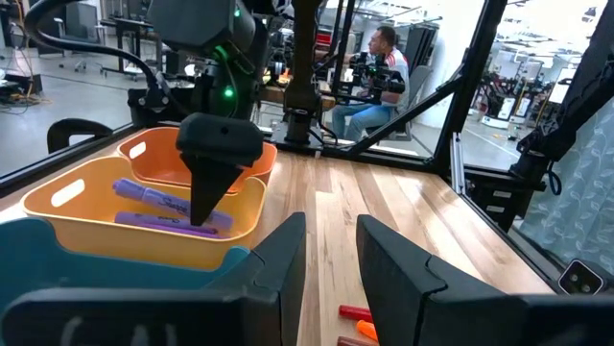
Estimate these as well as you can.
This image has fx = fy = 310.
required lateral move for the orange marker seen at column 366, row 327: right
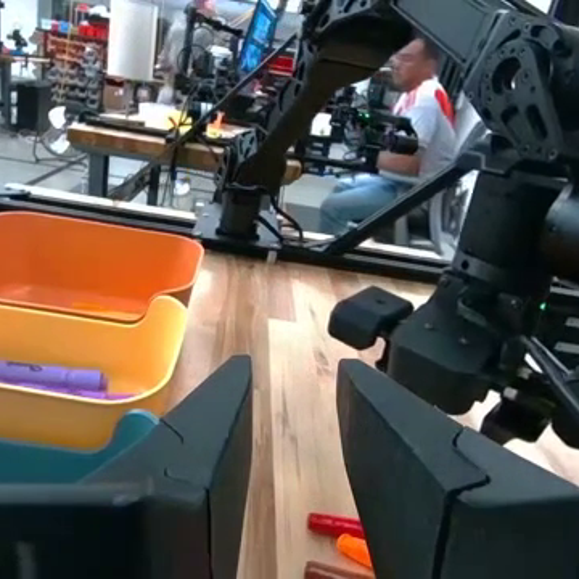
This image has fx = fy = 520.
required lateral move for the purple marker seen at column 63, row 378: left
